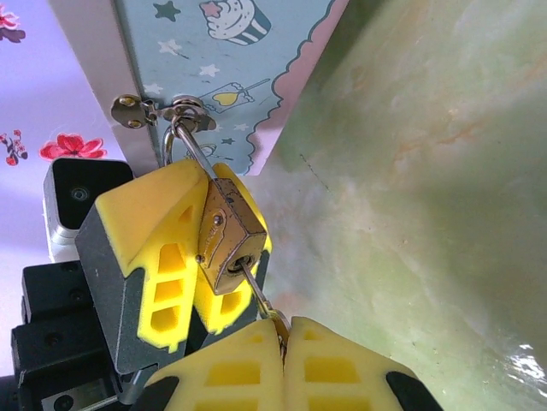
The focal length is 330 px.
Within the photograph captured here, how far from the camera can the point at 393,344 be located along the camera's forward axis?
0.121 metres

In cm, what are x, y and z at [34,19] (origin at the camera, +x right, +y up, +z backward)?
(-47.6, 36.8, -65.1)

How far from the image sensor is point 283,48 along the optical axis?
108 mm

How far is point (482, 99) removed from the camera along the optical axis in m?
0.081

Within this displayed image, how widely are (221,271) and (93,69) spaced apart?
0.238ft

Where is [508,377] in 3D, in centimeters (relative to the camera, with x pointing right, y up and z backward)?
(5.7, -4.2, -8.1)

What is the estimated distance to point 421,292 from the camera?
10.6cm

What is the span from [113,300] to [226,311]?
1.72 inches

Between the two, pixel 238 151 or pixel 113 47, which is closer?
pixel 113 47

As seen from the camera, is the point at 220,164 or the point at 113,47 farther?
the point at 220,164

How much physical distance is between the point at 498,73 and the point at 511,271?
4.7 cm

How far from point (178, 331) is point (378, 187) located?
89 millimetres

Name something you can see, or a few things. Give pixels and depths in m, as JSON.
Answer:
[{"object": "pale blue cartoon-printed tin", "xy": [223, 60], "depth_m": 0.110}, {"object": "tiny brass-yellow padlock", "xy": [226, 235], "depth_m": 0.100}, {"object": "thin dark-grey metal key", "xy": [257, 290], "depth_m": 0.106}]

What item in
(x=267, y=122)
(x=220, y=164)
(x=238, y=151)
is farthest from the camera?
(x=238, y=151)

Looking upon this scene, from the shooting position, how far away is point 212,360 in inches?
2.79

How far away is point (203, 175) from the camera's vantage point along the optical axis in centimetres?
10.8

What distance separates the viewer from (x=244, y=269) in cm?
10.7

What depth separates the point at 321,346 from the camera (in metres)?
0.074
